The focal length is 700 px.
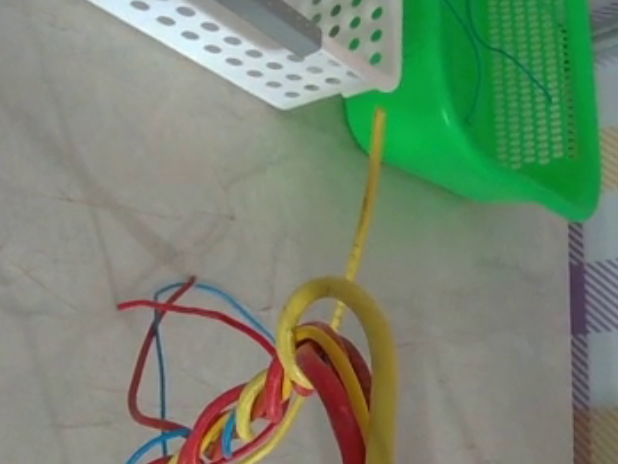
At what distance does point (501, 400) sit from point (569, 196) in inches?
7.20

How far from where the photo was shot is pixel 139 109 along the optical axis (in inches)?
14.10

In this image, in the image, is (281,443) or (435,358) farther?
(435,358)

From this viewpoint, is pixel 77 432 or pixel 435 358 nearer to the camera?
pixel 77 432

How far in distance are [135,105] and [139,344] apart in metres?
0.118

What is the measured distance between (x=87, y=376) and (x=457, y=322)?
1.065 ft

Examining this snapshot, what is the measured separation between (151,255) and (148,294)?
0.064ft

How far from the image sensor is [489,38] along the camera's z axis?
0.650 metres

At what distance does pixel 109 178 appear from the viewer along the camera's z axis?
13.30 inches

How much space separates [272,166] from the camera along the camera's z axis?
42.2 cm

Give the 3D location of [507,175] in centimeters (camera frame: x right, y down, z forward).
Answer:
(12.7, -3.6, 44.3)

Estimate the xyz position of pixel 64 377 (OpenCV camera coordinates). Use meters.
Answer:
(-0.104, 0.062, 0.302)

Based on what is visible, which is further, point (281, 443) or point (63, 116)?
point (281, 443)

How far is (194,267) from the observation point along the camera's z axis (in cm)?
36.5

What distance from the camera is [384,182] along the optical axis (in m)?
0.508

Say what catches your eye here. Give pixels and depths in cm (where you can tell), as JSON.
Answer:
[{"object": "green basket", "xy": [508, 159]}, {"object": "cables", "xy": [238, 443]}, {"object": "white basket", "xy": [251, 16], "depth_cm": 32.2}]

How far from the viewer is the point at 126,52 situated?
0.359 meters

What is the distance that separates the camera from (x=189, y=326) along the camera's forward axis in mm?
355
